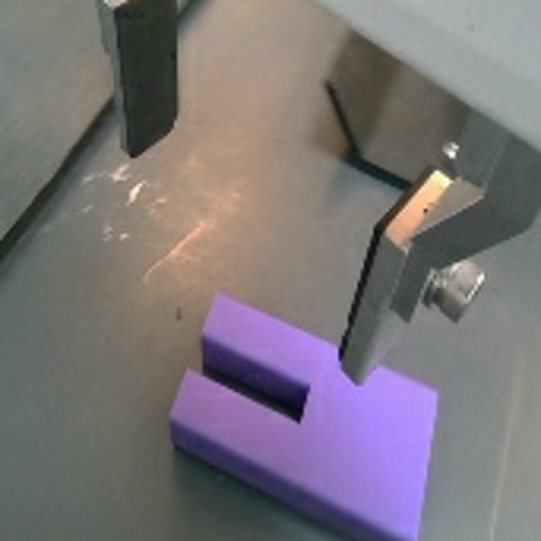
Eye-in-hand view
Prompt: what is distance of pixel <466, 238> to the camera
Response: 10.0 centimeters

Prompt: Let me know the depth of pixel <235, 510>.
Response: 20.0 centimeters

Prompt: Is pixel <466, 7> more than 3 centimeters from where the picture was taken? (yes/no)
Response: yes

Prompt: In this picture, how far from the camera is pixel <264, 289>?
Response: 25.4 centimeters

